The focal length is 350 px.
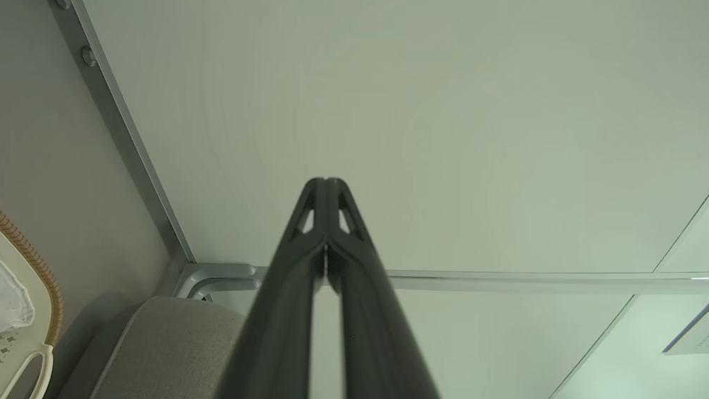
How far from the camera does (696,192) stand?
681mm

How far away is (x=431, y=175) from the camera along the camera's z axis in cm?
67.8

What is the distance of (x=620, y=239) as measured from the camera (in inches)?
30.12

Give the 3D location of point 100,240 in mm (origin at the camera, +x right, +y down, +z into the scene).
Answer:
(-494, 82, 626)

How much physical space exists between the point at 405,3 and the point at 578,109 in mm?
330

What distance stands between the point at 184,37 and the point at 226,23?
0.076 m

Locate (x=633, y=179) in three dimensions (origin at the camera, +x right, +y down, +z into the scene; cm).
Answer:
(50.3, -3.6, 66.4)

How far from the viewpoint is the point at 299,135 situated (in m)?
0.624

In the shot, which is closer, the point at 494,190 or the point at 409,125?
the point at 409,125

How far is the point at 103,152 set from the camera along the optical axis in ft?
2.050

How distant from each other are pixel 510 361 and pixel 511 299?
1.005 feet

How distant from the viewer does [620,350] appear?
99.0 centimetres

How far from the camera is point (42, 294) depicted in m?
0.370

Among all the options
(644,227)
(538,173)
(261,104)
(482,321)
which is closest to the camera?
(261,104)

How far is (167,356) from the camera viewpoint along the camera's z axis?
1.802 feet

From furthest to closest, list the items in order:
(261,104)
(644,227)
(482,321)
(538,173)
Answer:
(482,321)
(644,227)
(538,173)
(261,104)

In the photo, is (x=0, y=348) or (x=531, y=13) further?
(x=531, y=13)

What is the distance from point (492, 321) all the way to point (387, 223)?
42.6 cm

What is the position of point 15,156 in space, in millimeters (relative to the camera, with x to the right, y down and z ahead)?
(-498, -60, 441)

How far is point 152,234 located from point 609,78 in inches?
37.64

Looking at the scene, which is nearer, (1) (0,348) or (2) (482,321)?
(1) (0,348)

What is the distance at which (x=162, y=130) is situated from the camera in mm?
612

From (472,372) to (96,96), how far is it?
1239 mm
